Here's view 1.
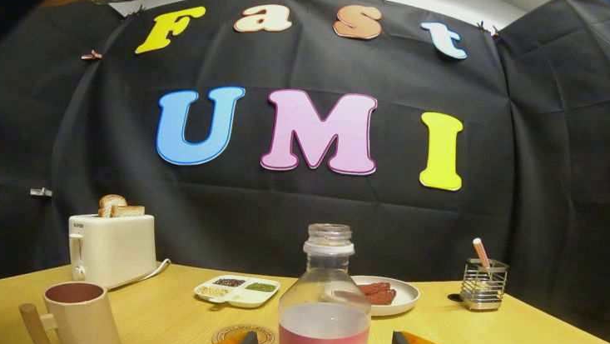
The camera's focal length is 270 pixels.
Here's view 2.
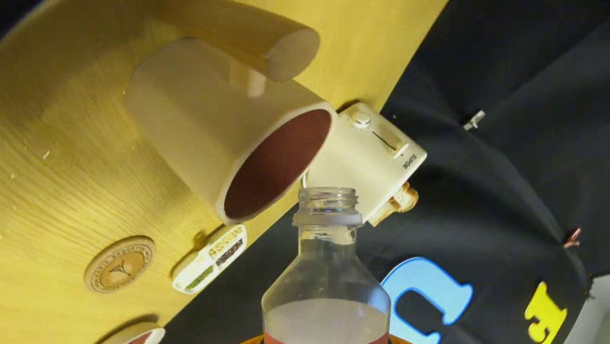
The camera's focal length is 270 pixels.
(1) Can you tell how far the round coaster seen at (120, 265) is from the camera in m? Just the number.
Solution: 0.198
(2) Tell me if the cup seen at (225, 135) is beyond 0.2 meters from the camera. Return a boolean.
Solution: false
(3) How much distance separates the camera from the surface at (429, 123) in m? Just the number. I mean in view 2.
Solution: 1.042
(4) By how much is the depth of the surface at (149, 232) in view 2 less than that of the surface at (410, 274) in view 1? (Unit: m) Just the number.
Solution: 0.500
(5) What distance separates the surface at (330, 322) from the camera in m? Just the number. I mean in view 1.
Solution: 0.124
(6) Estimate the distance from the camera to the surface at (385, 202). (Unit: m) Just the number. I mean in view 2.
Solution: 0.423
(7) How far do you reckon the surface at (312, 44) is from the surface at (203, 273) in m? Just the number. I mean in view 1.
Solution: 0.931
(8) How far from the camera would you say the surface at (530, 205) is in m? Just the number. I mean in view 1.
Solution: 0.688
